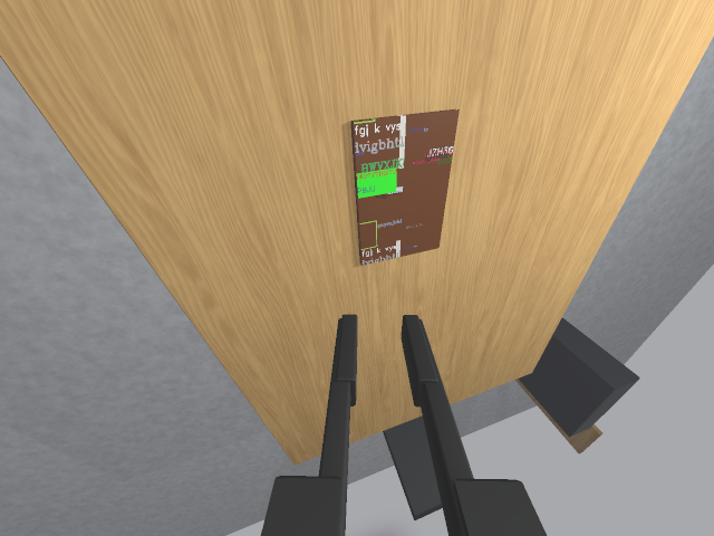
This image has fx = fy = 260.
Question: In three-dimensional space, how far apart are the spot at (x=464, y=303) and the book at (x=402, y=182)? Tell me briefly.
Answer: The distance is about 370 millimeters.

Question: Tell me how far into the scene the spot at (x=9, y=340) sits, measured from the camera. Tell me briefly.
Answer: About 1224 millimeters from the camera.

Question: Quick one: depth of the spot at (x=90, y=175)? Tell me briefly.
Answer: Estimated at 291 millimeters.

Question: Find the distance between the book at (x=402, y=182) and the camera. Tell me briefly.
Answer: The book at (x=402, y=182) sits about 395 millimeters away.

